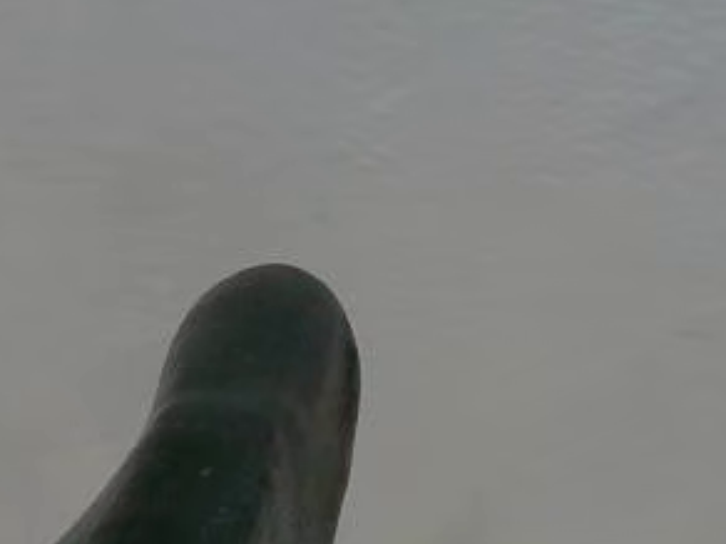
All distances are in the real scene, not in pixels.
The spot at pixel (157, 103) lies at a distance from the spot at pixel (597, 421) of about 22.7 cm.
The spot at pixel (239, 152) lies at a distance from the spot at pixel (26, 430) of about 16.1 cm.
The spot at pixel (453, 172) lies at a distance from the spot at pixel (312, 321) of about 26.1 cm.
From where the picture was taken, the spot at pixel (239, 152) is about 34.0 cm away.
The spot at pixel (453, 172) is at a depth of 34.8 cm.
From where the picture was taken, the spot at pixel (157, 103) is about 32.8 cm away.
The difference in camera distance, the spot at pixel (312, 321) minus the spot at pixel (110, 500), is 2.5 cm.
